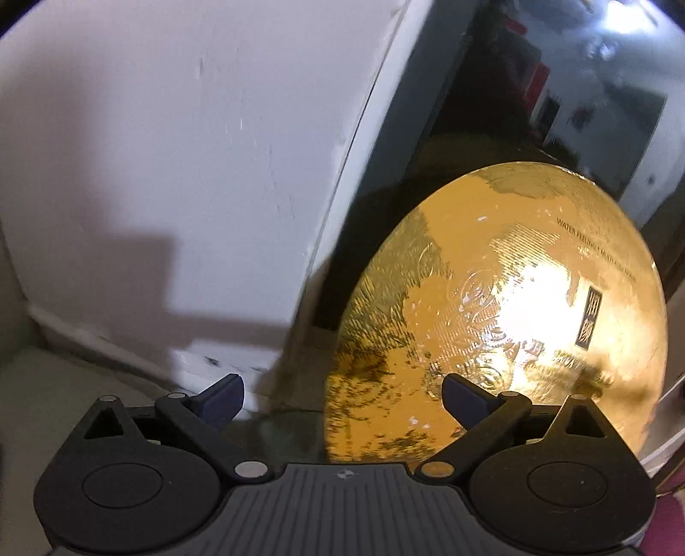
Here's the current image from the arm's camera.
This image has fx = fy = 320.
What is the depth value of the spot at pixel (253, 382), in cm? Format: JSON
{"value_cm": 27.5}
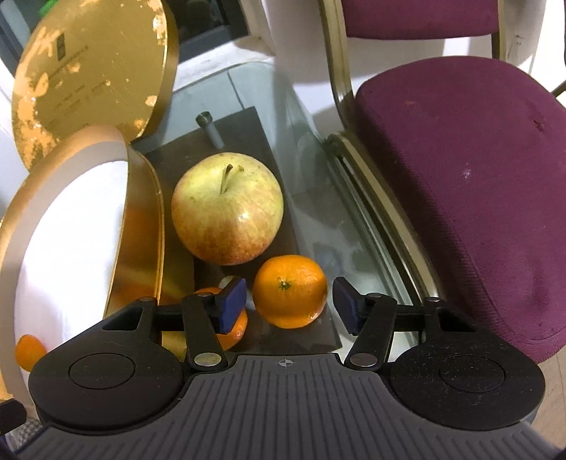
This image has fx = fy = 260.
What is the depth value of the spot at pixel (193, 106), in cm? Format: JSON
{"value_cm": 37.9}
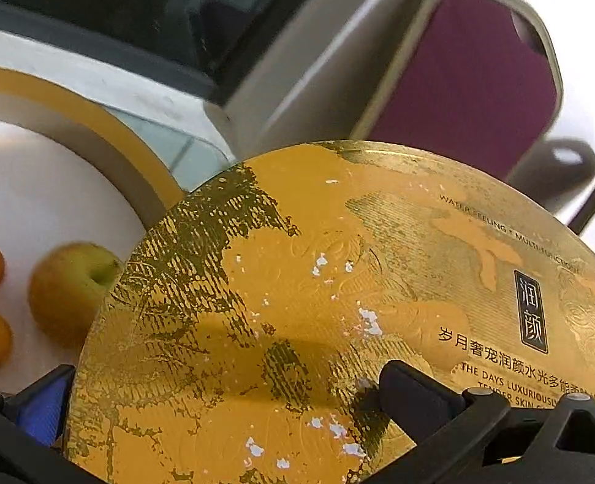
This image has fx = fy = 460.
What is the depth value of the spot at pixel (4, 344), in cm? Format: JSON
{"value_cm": 25.1}
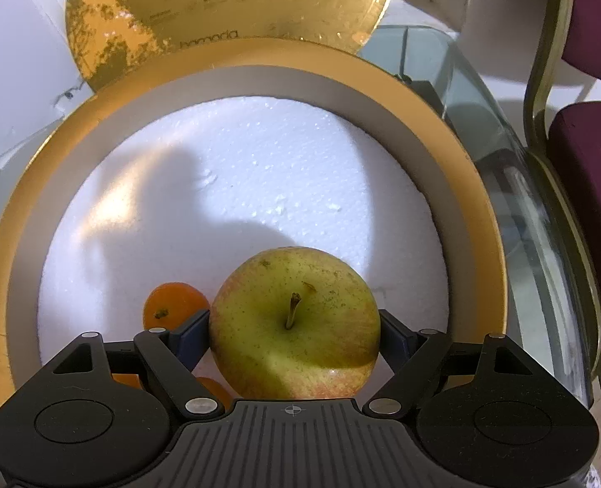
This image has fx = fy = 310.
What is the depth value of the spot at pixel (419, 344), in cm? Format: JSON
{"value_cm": 9.5}
